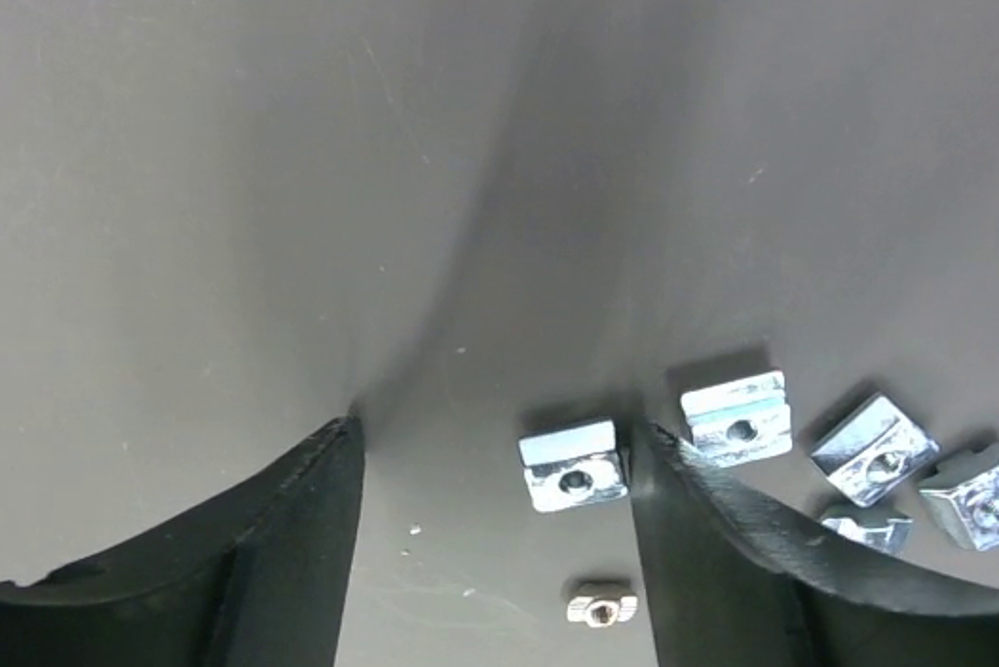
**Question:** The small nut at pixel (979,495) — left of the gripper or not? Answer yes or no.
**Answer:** no

